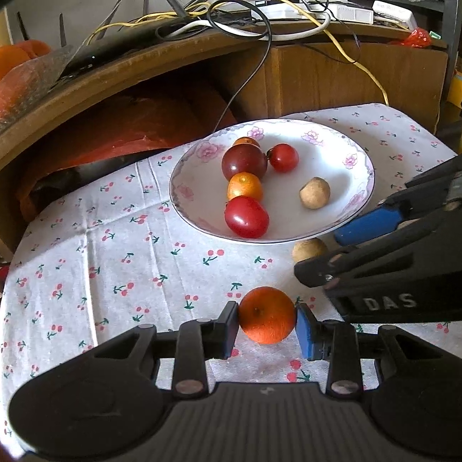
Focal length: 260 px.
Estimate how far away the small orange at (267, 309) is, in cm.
15.2
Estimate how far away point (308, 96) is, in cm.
31.9
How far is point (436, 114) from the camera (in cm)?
46.8
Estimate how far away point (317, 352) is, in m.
0.106
